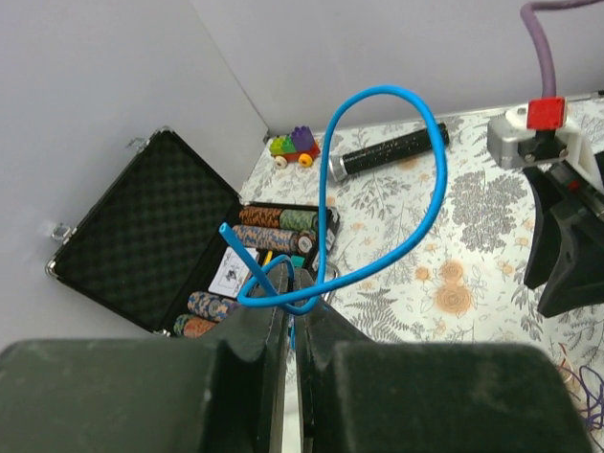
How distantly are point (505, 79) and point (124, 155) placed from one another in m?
0.672

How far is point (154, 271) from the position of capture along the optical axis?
2.040 ft

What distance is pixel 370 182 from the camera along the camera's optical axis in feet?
2.250

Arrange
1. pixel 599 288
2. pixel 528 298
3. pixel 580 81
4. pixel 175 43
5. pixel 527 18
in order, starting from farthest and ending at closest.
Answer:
pixel 175 43 → pixel 580 81 → pixel 528 298 → pixel 599 288 → pixel 527 18

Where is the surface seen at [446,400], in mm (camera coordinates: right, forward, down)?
(12, 31, 14)

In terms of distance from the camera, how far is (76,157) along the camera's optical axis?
0.559 meters

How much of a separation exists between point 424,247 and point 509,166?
311 mm

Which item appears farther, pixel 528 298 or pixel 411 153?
pixel 411 153

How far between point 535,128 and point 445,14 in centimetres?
47.5

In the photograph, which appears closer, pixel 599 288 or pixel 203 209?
pixel 599 288

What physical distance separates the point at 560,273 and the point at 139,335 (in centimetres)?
61.7

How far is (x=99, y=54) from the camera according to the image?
1.922 feet

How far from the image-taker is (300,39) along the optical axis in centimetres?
72.4

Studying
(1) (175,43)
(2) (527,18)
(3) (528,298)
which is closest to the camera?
(2) (527,18)

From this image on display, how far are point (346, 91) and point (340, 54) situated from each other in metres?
0.083

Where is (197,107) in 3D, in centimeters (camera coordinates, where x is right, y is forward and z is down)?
(-21.1, 75.6, -24.0)

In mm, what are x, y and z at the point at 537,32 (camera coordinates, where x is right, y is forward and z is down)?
(151, 242, -125)

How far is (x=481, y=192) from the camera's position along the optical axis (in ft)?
1.881

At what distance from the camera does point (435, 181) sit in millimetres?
625

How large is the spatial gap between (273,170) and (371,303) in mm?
411

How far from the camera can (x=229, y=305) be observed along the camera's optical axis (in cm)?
58.9

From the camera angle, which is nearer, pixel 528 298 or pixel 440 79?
pixel 528 298

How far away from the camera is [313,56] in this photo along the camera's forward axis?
29.37 inches
